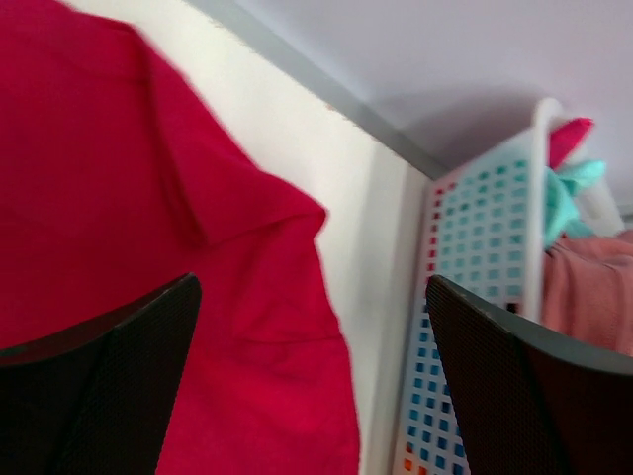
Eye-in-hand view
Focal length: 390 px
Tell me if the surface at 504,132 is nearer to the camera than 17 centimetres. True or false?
false
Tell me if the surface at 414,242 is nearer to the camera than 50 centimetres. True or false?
true
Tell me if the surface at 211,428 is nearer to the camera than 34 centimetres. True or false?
true
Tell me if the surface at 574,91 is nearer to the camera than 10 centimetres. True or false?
false
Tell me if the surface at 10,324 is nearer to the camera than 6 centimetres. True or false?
false
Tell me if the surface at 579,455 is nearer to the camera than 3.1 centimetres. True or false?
false
